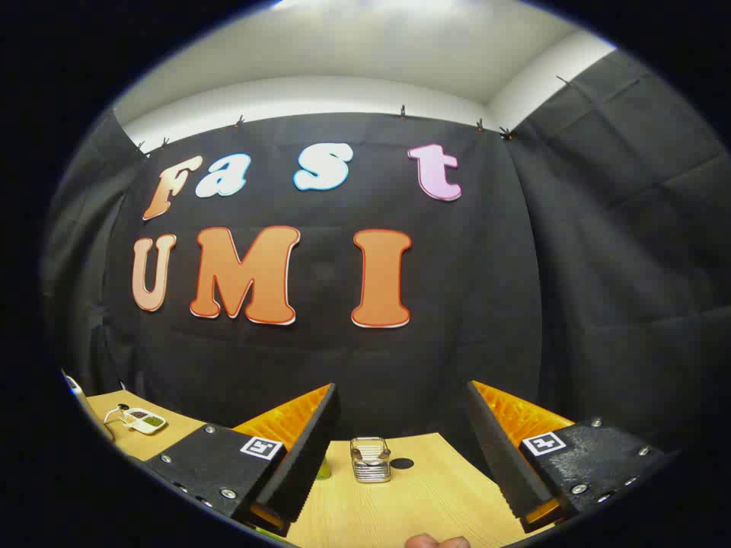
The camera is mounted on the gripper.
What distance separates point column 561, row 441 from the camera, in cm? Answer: 4.6
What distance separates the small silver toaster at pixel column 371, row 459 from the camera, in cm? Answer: 33.2
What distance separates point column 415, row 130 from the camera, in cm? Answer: 78.7
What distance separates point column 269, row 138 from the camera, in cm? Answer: 75.2
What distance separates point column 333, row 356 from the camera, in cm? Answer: 64.1
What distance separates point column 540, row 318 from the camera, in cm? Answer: 59.5
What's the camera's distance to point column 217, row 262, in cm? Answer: 66.3
